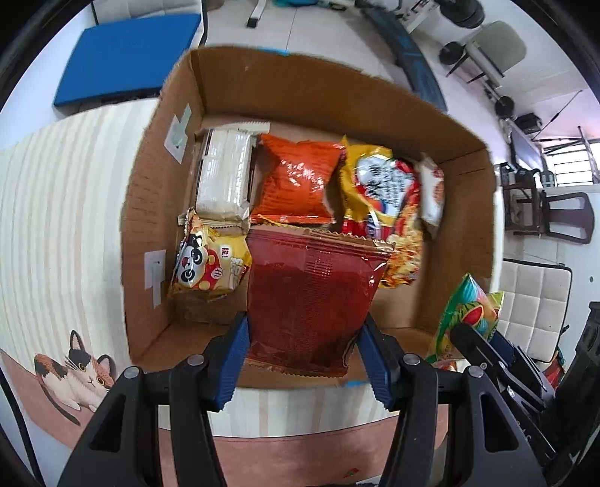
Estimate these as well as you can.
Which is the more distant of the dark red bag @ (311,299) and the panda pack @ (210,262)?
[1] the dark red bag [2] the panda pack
2
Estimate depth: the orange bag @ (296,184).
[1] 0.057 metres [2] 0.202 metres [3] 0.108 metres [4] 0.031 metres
2
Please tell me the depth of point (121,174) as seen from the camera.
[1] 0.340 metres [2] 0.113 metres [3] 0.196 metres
3
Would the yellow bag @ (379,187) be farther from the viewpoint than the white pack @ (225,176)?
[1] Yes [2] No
1
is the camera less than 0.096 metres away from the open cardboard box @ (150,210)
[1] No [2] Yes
1
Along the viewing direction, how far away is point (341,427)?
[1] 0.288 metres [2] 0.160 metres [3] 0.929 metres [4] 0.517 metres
1
